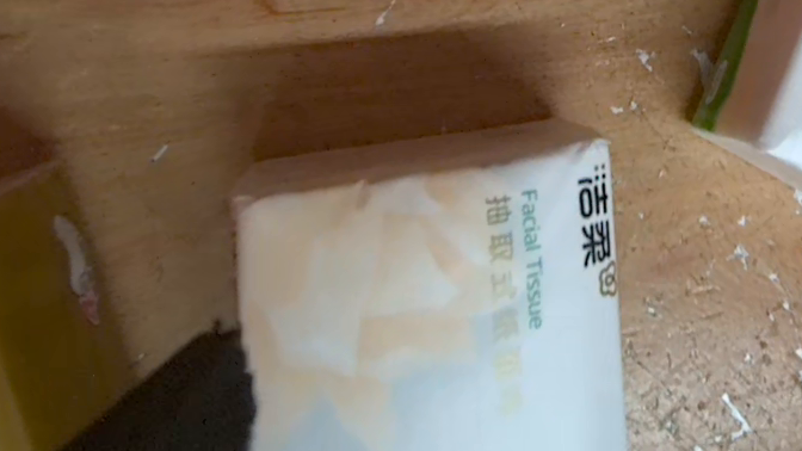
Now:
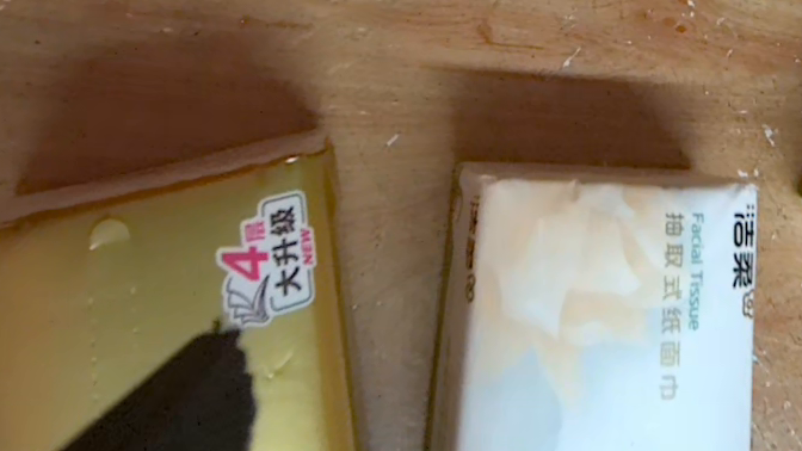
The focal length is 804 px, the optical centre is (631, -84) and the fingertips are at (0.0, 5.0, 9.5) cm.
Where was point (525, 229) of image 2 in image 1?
[298, 255]
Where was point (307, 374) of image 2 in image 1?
out of view
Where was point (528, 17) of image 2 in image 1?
out of view
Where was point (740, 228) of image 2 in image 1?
[588, 195]
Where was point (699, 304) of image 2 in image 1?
[541, 297]
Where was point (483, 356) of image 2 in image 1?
[265, 416]
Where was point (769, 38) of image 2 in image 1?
out of view
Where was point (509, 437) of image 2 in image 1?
out of view
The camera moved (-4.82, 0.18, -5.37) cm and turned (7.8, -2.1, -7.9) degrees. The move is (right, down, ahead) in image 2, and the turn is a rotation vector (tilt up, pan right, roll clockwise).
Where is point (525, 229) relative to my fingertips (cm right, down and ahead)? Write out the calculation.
In image 1: (298, 255)
Lens distortion: small
With the camera's turn undone = (298, 255) rotated by (-7.8, 2.1, 7.9) degrees = (258, 334)
Parallax in x = 258 − 525 = -267 px
Pixels from centre = 258 − 631 = -373 px
Depth = (focal length × move right − pixels from centre × move ahead) ÷ parallax = (804 × (-4.82) − (-373) × (-5.37)) ÷ (-267) = (-3875.28 − 2003.01) ÷ (-267) = -5878.29 ÷ (-267) = 22.0 cm
Right of the camera ≈ -2.9 cm
Down from the camera ≈ 8.1 cm
From the fingertips = (right, down, depth) − fingertips = (-2.9, 8.1, 22.0) − (0.0, 5.0, 9.5) = (-2.9, 3.1, 12.5) cm
Between the fingers? no
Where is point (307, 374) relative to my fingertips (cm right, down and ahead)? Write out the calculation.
In image 1: out of view, so can't triangulate
Depth by eye ≈ 18.3 cm
Right of the camera ≈ -7.4 cm
Down from the camera ≈ 9.8 cm
From the fingertips = (right, down, depth) − fingertips = (-7.4, 9.8, 18.3) − (0.0, 5.0, 9.5) = (-7.4, 4.8, 8.8) cm
Between the fingers? no
